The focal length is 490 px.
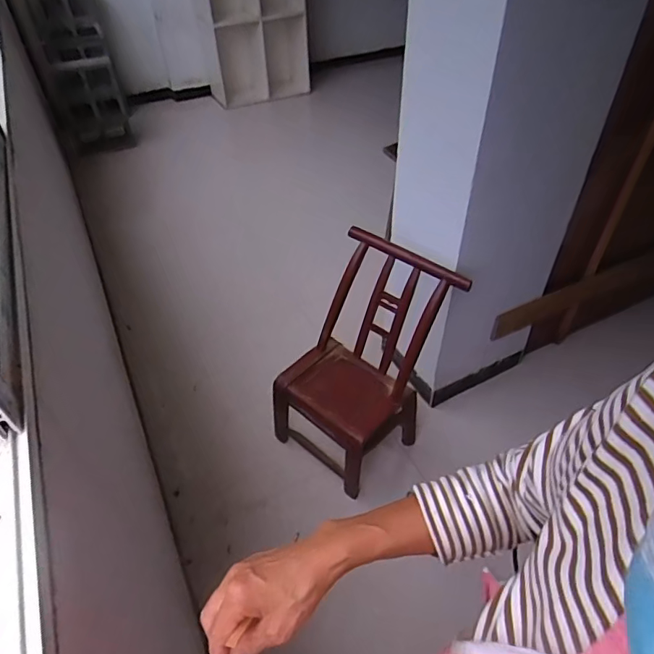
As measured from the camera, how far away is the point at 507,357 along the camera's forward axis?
5.855ft

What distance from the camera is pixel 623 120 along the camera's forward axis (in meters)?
1.431

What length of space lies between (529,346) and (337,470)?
2.985 feet

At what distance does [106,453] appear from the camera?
149.3 cm

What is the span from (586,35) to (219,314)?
175.7 cm

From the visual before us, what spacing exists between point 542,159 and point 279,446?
1.177 metres

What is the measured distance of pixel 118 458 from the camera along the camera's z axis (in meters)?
1.509

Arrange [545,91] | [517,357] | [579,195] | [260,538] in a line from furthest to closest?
[517,357]
[579,195]
[260,538]
[545,91]

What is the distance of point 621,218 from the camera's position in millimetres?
1734

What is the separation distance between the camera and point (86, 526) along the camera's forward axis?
1.284 m

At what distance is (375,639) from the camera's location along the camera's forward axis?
118.0 cm

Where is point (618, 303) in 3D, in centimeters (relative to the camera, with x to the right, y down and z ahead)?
(120.4, -9.7, 200.3)

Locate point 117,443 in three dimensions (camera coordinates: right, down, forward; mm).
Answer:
(-664, 371, 1540)

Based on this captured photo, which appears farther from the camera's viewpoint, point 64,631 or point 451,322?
point 451,322

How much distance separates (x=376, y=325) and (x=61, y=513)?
0.990 m

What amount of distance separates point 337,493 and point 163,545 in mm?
520

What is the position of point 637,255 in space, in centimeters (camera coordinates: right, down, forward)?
(119.9, -27.8, 187.4)

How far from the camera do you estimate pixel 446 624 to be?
1.195 m

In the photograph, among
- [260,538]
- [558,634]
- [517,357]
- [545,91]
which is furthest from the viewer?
[517,357]

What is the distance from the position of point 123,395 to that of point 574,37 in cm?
164.8

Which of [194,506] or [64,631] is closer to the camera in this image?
[64,631]

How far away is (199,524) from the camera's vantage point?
145.4cm
